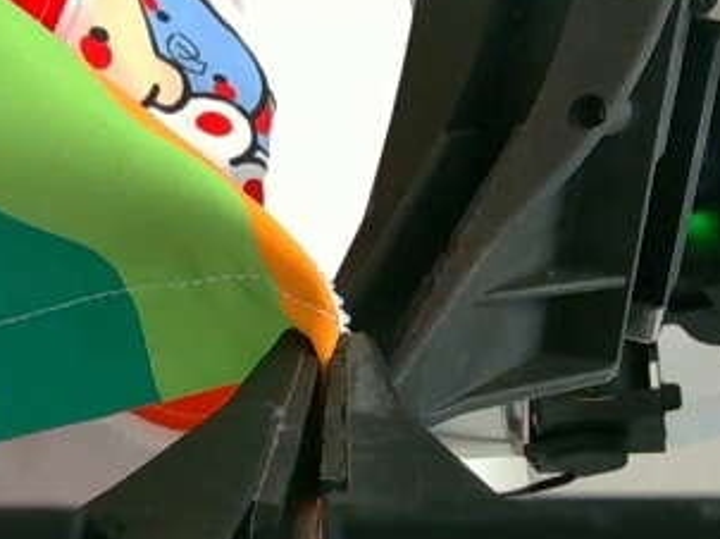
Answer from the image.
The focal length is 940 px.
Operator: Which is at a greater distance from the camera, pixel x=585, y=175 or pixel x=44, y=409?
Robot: pixel x=585, y=175
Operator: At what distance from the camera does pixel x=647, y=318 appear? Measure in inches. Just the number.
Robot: 8.6
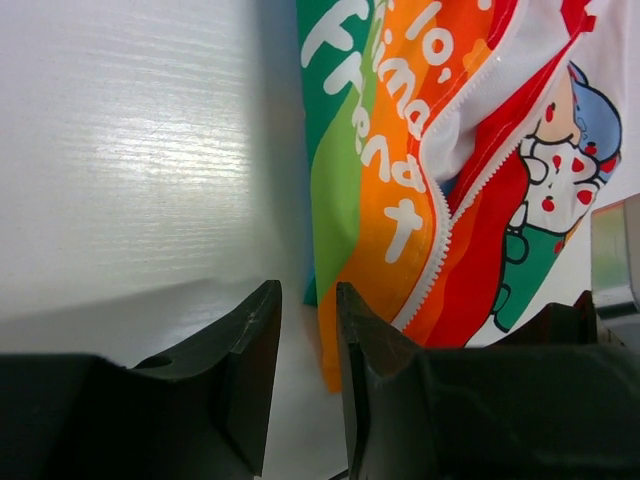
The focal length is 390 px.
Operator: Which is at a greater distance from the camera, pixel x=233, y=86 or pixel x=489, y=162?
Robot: pixel x=489, y=162
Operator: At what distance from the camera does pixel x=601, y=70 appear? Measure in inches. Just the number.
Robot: 12.0
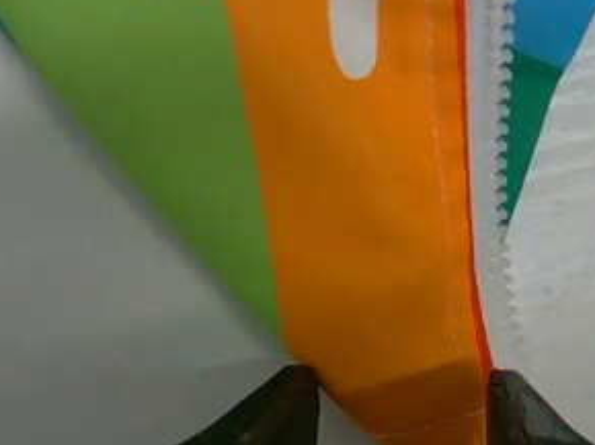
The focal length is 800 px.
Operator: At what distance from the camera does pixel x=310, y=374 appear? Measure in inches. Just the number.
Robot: 5.7
